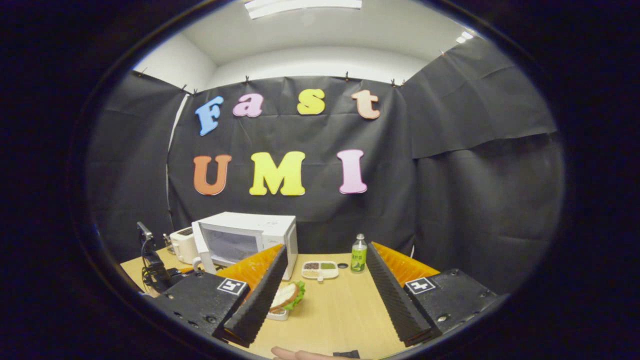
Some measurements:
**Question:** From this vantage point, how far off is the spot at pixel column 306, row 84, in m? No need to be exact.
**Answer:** In this image, the depth of the spot at pixel column 306, row 84 is roughly 0.99m.

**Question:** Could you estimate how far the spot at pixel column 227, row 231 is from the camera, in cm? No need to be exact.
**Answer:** The spot at pixel column 227, row 231 lies at roughly 53cm from the camera.

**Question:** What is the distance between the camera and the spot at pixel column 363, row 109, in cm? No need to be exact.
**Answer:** The camera sees the spot at pixel column 363, row 109 at a depth of 98cm.

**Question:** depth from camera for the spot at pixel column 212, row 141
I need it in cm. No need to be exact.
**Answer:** Measured from the camera, the spot at pixel column 212, row 141 is 89cm away.

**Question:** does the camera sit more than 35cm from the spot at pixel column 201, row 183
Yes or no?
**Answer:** yes

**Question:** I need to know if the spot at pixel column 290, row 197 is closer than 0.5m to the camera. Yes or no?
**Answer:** no

